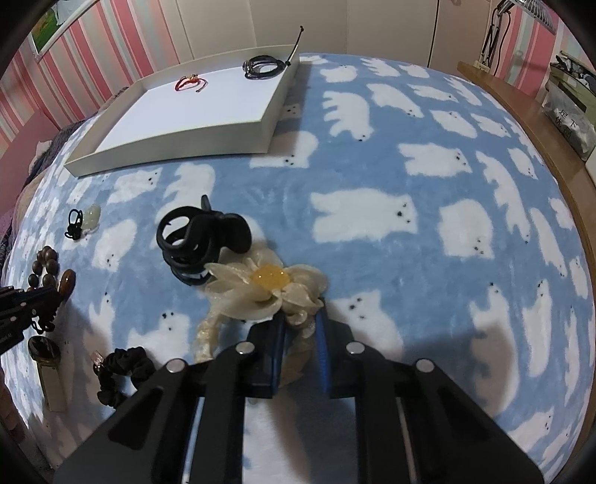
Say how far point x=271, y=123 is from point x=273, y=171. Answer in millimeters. 51 millimeters.
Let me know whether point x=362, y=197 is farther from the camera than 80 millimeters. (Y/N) Y.
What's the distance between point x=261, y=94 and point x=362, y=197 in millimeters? 201 millimeters.
